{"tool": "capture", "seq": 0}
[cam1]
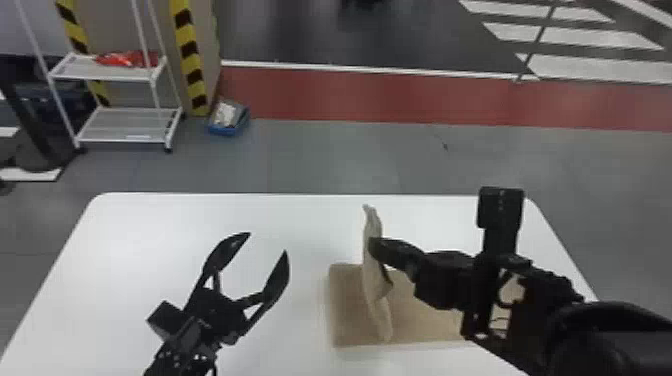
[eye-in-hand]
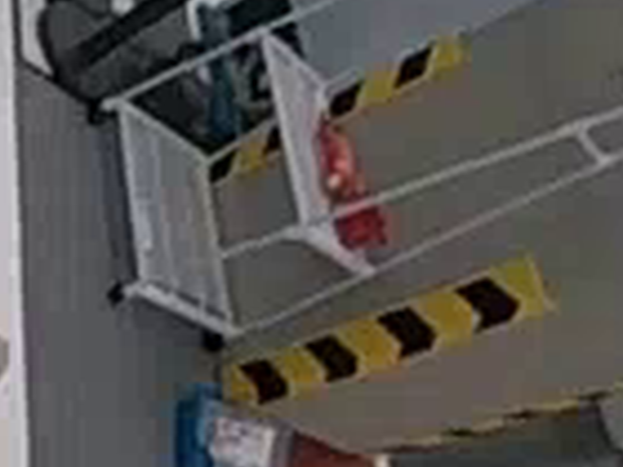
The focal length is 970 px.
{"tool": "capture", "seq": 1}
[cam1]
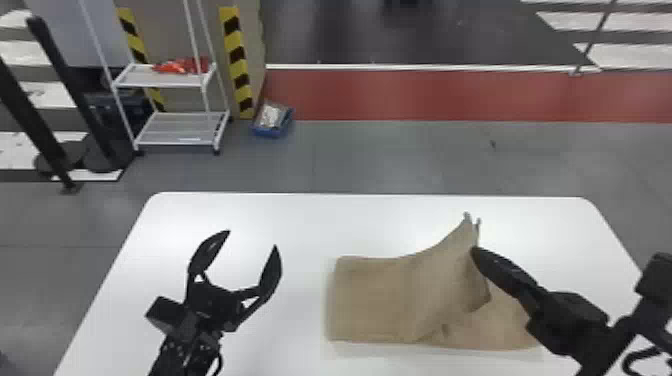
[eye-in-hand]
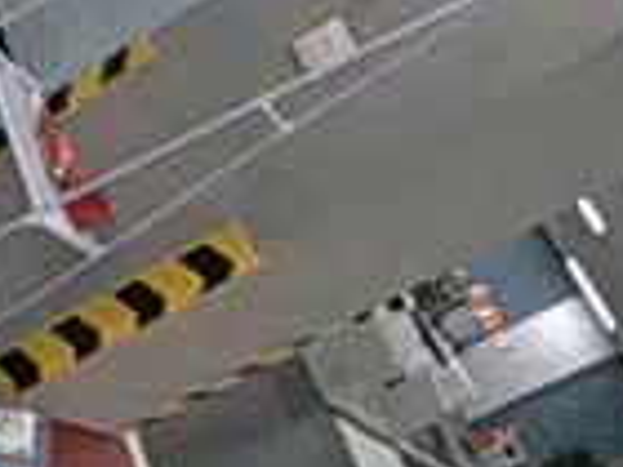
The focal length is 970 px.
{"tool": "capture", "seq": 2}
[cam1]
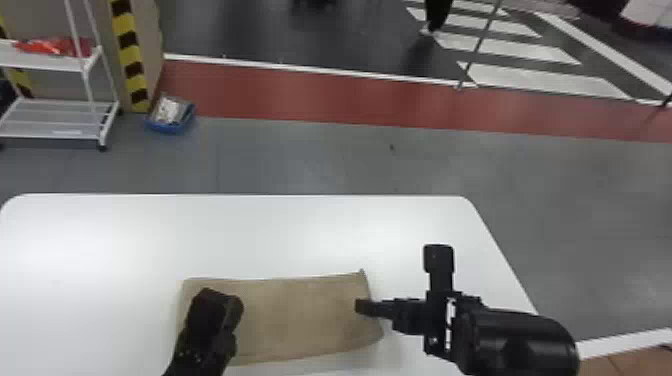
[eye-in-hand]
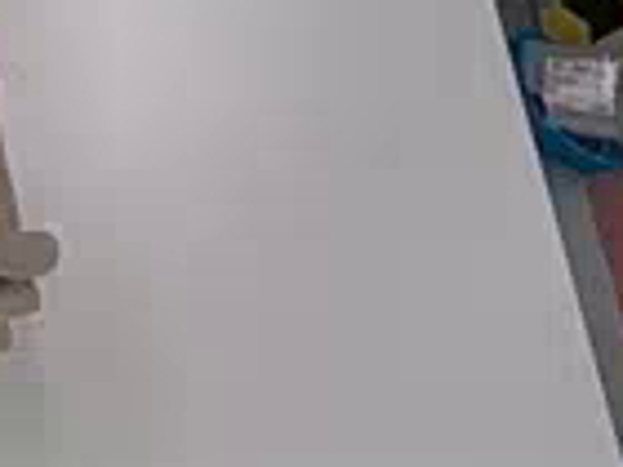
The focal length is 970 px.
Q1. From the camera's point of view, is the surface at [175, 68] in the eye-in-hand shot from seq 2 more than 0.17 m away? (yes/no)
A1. yes

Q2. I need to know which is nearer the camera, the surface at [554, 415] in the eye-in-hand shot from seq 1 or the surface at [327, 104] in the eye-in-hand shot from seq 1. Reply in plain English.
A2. The surface at [327, 104] in the eye-in-hand shot from seq 1, it seems.

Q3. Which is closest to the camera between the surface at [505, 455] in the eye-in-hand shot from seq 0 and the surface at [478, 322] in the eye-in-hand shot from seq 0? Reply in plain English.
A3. Looks like the surface at [478, 322] in the eye-in-hand shot from seq 0.

